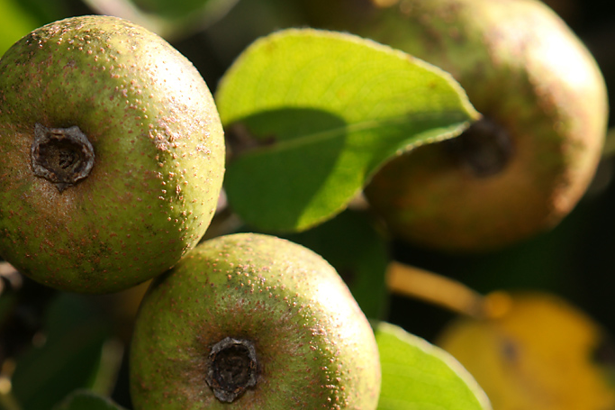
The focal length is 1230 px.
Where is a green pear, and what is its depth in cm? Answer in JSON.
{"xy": [94, 156], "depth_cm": 14.0}
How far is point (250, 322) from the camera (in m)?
0.15
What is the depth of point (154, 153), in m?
0.14
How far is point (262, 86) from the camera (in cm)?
16.8
